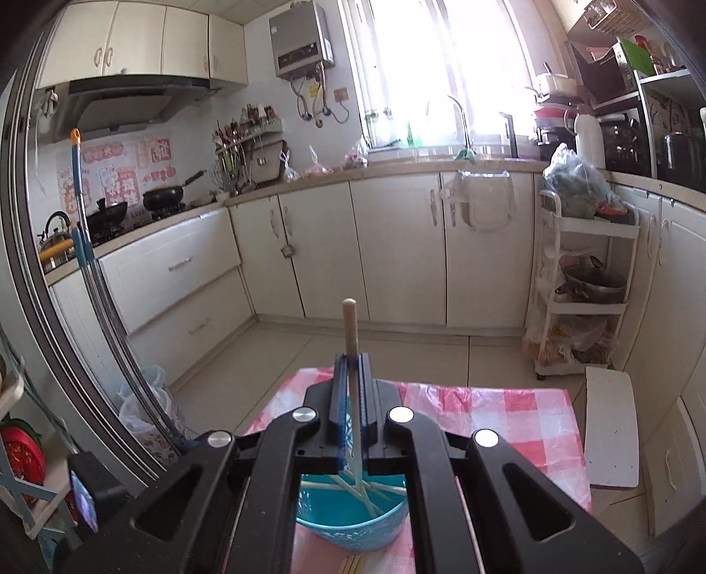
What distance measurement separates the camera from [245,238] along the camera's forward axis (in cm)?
136.1

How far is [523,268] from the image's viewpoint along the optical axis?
3.046 feet

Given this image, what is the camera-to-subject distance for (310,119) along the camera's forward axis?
145.4 centimetres

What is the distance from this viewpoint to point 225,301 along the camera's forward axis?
1.38 meters

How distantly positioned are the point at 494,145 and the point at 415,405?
1465 mm

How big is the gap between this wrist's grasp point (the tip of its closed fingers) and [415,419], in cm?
5.5

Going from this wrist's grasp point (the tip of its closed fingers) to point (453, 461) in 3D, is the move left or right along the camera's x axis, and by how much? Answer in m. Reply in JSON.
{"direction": "right", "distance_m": 0.029}

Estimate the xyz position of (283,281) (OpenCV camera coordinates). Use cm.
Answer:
(-36.9, -7.3, 140.3)

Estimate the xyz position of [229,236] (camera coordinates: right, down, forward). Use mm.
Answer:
(-668, -318, 1338)

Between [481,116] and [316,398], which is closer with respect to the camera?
[316,398]

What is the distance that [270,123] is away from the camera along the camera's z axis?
1.47 metres

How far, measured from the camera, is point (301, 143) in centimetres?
154.7

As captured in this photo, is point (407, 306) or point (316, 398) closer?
point (316, 398)

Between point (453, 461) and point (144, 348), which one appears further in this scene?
point (144, 348)

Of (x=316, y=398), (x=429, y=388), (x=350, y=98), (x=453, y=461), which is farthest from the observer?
(x=350, y=98)

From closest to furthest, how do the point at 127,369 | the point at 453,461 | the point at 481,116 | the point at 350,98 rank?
the point at 453,461, the point at 127,369, the point at 481,116, the point at 350,98

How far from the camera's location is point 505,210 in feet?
2.52

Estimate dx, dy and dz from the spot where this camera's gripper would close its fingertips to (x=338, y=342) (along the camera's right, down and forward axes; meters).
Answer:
(-0.072, 0.198, 1.203)

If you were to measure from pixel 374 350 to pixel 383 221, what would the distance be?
575mm

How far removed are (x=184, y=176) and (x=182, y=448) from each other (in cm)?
175.7

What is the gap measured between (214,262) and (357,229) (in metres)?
0.75

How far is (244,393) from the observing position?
1070 millimetres

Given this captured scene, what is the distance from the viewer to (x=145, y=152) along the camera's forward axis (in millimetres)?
1191

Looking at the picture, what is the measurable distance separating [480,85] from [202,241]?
1.75 meters

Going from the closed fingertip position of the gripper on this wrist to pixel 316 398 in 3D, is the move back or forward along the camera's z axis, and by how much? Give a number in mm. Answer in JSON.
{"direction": "back", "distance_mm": 35}

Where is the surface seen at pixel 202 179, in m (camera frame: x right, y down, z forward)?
(-1.122, -0.865, 1.672)

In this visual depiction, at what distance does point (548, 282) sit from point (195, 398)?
1513mm
